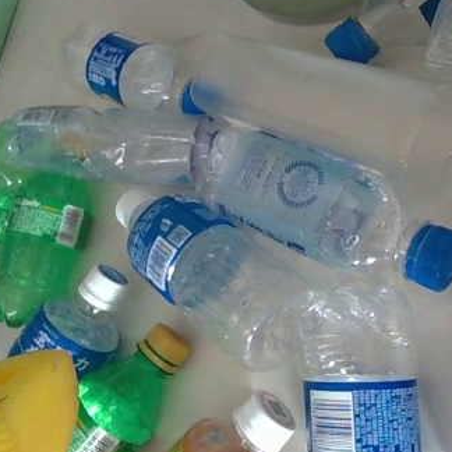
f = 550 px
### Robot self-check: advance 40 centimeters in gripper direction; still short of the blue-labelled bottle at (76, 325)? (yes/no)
no

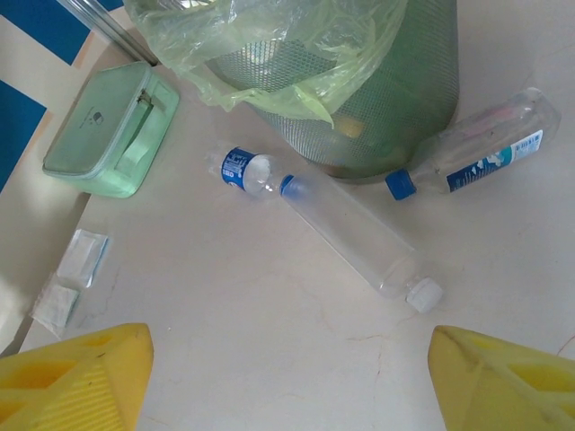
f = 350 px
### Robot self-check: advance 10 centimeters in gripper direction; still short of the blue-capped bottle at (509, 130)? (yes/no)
yes

